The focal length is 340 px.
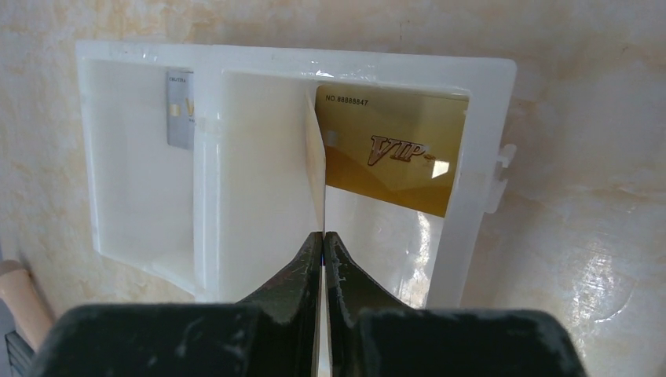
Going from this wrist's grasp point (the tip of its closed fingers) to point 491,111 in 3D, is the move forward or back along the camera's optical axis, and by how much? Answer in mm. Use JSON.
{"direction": "back", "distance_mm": 48}

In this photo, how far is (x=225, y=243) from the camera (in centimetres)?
16.8

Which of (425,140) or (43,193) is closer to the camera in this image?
(425,140)

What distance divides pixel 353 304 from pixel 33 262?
695 millimetres

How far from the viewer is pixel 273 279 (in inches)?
3.61

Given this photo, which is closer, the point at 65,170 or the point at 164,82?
the point at 164,82

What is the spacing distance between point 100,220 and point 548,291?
273 millimetres

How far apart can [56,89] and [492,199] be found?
0.482m

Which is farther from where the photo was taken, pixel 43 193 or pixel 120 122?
pixel 43 193

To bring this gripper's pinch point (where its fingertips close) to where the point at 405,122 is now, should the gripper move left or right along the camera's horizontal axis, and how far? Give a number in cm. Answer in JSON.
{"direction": "right", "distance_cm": 3.7}

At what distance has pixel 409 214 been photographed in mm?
195

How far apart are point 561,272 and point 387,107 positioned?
0.378 feet

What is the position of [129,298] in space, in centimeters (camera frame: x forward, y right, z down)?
(39.9, -24.2, 12.8)

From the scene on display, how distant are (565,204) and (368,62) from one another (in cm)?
11.6

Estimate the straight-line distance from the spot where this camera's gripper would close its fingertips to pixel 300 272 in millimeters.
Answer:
53

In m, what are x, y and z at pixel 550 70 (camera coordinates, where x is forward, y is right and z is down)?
(0.149, 0.097, -0.054)

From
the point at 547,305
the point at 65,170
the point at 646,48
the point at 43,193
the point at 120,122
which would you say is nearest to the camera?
the point at 646,48

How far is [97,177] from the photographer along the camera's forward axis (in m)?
0.220

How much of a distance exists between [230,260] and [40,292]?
0.597 meters

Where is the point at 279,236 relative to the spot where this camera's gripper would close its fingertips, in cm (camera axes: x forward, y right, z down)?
(4.0, -2.6, 0.5)

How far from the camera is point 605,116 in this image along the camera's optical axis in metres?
0.143

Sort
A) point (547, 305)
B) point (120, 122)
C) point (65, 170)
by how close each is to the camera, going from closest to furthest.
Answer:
1. point (547, 305)
2. point (120, 122)
3. point (65, 170)

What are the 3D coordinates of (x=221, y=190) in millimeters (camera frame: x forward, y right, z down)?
(160, -53, 0)

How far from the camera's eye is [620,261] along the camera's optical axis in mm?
149

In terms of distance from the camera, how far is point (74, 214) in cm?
43.3

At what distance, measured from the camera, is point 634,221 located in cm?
14.4

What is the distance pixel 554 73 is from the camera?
0.149 metres
